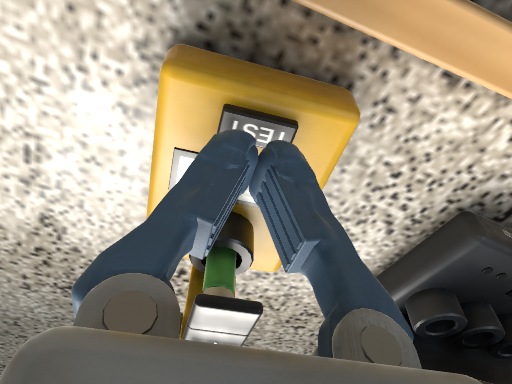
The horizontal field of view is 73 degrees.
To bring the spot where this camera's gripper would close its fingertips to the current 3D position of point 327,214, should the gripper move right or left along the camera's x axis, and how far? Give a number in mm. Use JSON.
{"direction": "right", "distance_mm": 22}

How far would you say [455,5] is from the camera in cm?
11.7

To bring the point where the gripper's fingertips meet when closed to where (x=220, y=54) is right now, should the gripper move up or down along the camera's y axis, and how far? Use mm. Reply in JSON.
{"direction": "up", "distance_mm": 43}

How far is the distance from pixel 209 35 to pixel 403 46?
7.3cm

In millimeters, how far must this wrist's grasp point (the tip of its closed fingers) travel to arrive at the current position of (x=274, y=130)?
18

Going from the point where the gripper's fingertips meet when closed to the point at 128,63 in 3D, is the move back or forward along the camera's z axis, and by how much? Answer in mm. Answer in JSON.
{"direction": "forward", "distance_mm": 22}

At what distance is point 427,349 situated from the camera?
0.222 meters

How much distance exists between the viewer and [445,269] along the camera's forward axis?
20.1 centimetres

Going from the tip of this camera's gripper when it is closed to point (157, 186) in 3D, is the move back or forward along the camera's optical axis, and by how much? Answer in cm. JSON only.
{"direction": "forward", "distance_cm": 3.6}

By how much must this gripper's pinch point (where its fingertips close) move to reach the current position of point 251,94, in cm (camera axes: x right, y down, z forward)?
(-0.1, -2.5, 0.6)

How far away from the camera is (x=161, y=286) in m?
0.068

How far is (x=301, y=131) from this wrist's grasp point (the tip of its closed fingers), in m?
0.028

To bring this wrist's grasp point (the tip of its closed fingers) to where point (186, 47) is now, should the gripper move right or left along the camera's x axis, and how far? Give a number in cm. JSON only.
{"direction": "left", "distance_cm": 2.6}

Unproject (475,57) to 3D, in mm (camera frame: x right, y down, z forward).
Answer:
(81, -50, 129)

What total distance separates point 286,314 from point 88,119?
0.208 m

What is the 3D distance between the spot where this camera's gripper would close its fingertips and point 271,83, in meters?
0.031

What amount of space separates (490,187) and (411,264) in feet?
0.207

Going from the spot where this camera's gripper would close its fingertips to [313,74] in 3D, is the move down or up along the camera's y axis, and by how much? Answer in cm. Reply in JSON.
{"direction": "up", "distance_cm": 3.8}

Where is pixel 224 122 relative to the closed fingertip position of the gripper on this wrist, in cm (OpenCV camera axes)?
(-1.1, -1.5, 0.9)

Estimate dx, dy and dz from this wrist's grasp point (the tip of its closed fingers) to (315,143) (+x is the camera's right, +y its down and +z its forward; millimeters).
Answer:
(25, -8, 20)
